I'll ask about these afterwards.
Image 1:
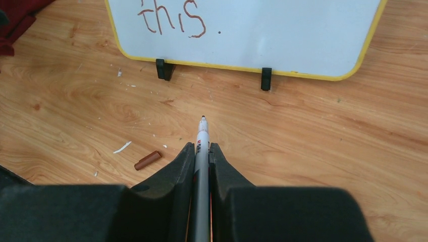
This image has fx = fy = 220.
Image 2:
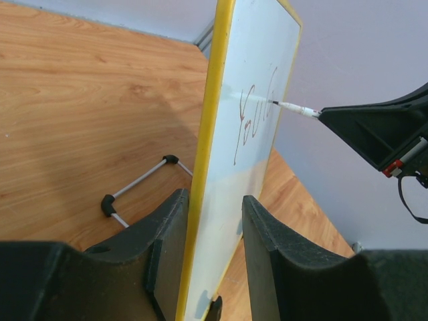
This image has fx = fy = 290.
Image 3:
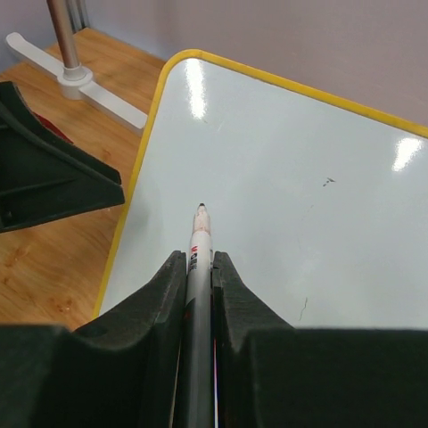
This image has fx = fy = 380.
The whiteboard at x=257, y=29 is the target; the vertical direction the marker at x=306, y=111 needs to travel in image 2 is up.
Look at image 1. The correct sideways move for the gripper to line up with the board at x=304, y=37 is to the right.
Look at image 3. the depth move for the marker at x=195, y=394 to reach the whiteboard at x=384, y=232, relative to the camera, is farther
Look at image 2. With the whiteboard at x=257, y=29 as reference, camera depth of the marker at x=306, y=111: farther.
